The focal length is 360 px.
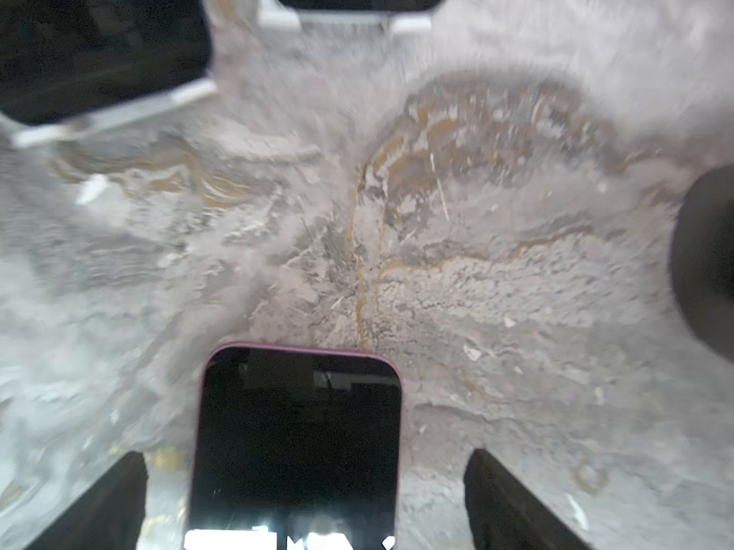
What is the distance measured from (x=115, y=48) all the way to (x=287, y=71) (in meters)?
0.065

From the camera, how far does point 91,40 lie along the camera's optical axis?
9.0 centimetres

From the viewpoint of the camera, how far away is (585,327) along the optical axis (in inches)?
6.50

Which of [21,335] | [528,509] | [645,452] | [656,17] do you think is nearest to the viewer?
[528,509]

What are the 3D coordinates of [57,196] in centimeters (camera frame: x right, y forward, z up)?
(-11.6, 11.6, 2.7)

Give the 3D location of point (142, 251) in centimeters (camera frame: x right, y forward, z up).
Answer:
(-8.5, 12.3, 0.8)

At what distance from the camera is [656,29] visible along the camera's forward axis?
0.620 ft

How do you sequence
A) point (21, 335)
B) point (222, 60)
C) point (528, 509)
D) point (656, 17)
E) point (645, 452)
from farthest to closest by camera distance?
point (656, 17) → point (645, 452) → point (222, 60) → point (21, 335) → point (528, 509)

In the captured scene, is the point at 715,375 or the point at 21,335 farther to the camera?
the point at 715,375

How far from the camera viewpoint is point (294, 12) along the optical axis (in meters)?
0.132

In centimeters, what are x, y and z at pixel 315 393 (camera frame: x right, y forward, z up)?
(-1.9, 12.6, -3.8)

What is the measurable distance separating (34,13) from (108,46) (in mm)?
18

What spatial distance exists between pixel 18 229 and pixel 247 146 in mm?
89

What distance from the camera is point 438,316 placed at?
0.491 feet

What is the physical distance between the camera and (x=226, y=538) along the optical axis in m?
0.116

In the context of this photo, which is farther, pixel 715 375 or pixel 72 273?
pixel 715 375

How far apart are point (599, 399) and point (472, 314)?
6.0 centimetres

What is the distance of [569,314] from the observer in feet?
0.538

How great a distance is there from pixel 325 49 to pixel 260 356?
12.0 centimetres

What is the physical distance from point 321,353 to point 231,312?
3.7 centimetres

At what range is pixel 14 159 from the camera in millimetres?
113

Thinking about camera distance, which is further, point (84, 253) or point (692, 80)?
point (692, 80)

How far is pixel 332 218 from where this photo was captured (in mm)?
142
